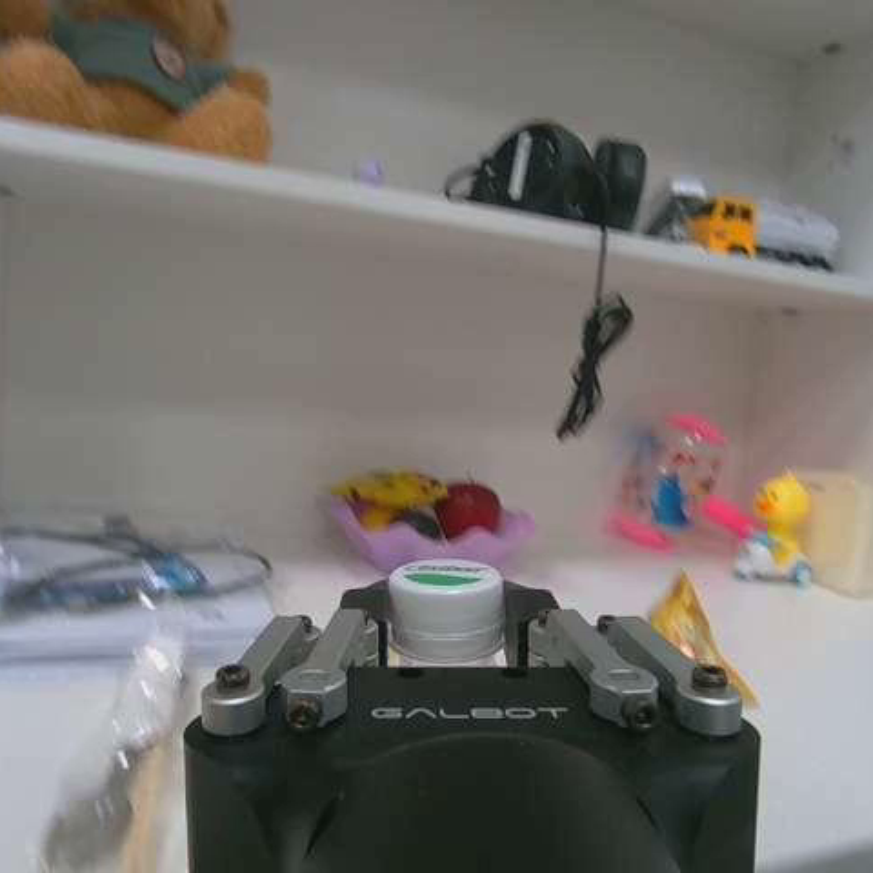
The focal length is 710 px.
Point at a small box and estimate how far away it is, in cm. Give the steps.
Position in the image: (861, 537)
Edge pixels: (838, 591), (862, 482)
Apparent size = sqrt((862 - 838)^2 + (591 - 482)^2) = 112 px
Real size: about 12.4 cm
Distance = focal length * real size / apparent size = 710 * 12.4 / 112 = 78.6 cm
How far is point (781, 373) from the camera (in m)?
0.992
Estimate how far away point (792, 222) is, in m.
0.850
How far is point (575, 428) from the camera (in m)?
0.667
